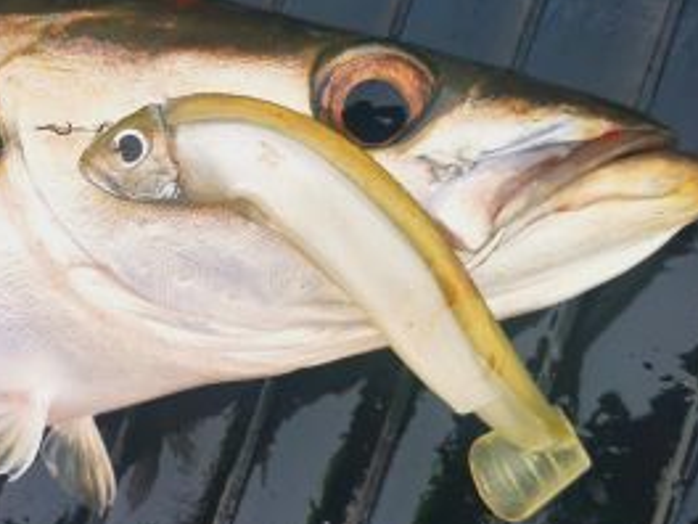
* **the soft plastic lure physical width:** 2.1 cm
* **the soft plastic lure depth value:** 35.8 cm
